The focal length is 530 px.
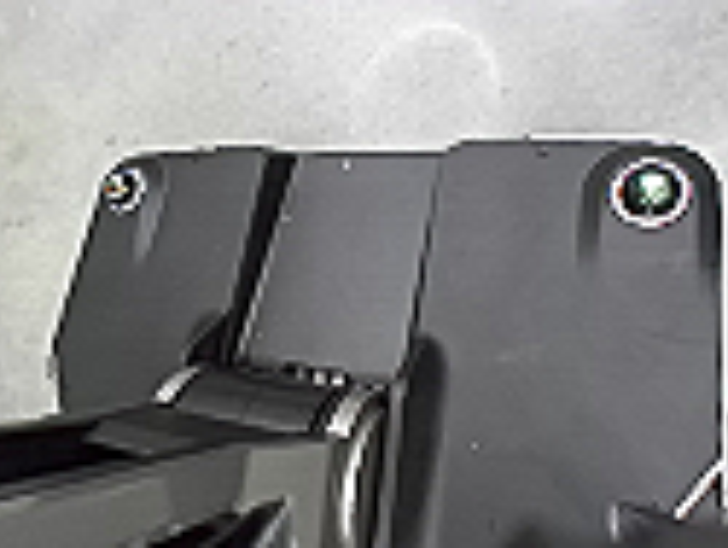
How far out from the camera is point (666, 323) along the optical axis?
1.244ft

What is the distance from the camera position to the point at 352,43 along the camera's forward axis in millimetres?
878

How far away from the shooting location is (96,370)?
1.858 feet

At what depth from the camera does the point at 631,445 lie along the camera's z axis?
365 millimetres

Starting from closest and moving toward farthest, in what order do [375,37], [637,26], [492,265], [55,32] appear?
[492,265] → [637,26] → [375,37] → [55,32]

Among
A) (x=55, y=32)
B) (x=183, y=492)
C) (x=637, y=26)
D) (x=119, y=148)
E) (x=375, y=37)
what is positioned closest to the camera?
(x=183, y=492)

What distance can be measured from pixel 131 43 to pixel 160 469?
1.058 m

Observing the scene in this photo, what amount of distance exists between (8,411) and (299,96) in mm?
790

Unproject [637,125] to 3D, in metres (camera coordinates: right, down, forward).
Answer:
(0.364, -0.198, 0.685)

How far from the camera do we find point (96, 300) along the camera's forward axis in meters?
0.595

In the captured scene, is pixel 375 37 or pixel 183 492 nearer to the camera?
pixel 183 492

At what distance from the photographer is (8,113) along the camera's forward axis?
116.1 centimetres

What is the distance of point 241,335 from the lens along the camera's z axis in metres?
0.536

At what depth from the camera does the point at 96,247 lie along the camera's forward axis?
2.015 ft

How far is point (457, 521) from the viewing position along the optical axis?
0.383 meters

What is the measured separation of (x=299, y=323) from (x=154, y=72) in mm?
745

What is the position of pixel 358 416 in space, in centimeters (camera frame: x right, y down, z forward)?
(-0.4, 9.8, 36.1)

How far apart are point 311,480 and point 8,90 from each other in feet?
4.100

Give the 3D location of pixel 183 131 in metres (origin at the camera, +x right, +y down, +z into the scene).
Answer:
(-0.327, -0.260, 0.968)

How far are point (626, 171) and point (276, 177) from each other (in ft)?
1.140

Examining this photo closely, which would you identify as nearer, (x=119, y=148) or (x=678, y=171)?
(x=678, y=171)

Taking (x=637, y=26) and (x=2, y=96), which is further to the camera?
(x=2, y=96)

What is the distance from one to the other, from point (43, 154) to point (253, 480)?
107.0cm
